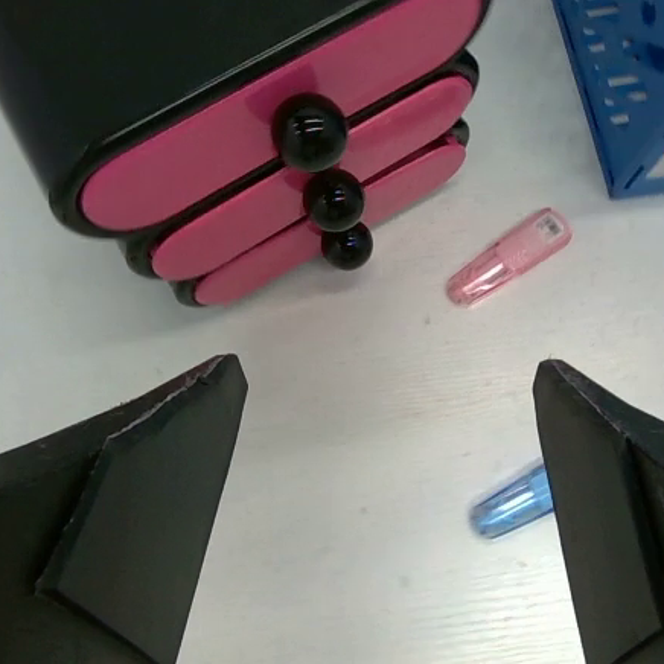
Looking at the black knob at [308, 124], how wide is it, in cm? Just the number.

2.9

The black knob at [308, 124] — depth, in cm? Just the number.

22.5

